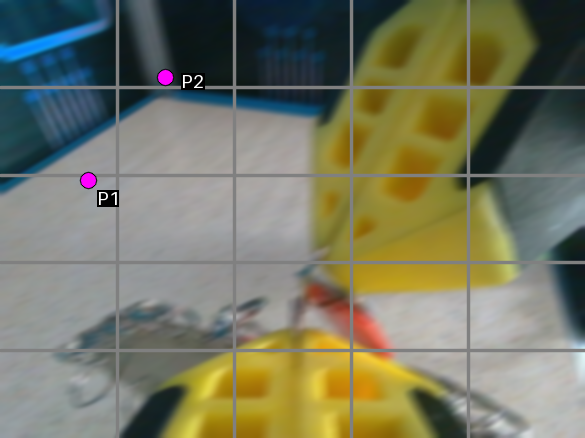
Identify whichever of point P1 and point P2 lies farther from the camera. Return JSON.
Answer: {"estimate": "point P2"}
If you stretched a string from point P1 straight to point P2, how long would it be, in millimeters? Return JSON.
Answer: {"estimate_mm": 369}
